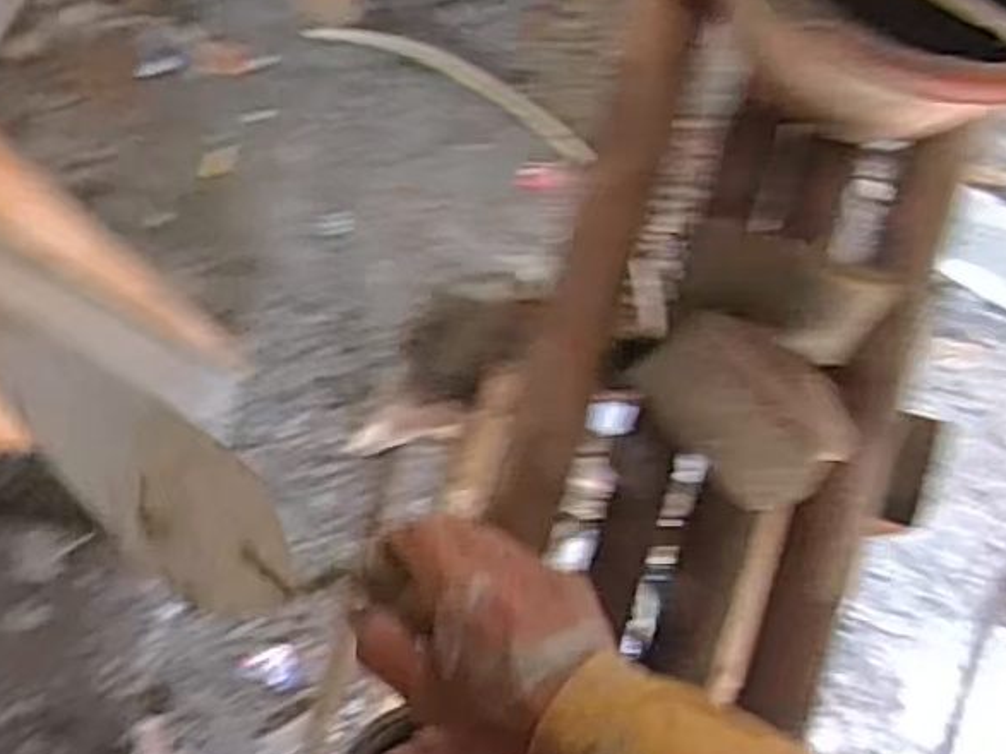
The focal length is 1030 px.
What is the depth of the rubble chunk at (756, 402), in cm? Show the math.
Edge pixels: (672, 330), (821, 483)
Physical size: about 13.1 cm
Size in pixels = sqrt((821 - 672)^2 + (483 - 330)^2) = 214 px
Depth = focal length * physical size / size in pixels = 1030 * 13.1 / 214 = 63.1 cm
